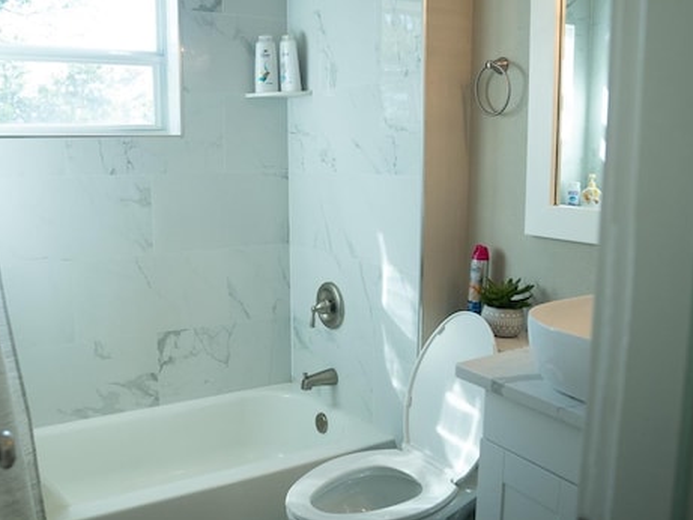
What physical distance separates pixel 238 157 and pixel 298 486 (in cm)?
144

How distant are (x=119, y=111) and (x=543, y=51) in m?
1.69

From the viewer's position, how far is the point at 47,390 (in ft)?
8.91

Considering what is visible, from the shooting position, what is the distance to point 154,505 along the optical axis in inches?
85.9

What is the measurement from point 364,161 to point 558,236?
31.3 inches

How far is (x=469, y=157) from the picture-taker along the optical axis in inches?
94.9

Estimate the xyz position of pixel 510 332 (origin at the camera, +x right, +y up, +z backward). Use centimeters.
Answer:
(48, -21, -213)

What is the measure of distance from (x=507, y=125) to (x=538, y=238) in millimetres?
368

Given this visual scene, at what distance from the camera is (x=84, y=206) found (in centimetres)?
269

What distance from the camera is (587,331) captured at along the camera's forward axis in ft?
5.33

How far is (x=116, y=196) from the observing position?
108 inches

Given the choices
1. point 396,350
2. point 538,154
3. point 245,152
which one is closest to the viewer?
point 538,154

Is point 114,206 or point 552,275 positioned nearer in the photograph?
point 552,275

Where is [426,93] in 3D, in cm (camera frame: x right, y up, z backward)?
(25, 53, -229)

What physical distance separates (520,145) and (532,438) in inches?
39.9

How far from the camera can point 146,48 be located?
289 centimetres

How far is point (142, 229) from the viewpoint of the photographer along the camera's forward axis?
2.81 meters

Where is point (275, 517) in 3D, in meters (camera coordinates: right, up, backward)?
(-0.24, -0.88, -2.43)

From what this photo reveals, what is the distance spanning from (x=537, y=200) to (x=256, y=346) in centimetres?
150

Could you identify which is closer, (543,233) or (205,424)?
(543,233)

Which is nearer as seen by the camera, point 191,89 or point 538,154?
point 538,154

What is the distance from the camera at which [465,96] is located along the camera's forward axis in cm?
236

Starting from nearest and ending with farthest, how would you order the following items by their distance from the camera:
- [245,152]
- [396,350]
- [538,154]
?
[538,154] → [396,350] → [245,152]
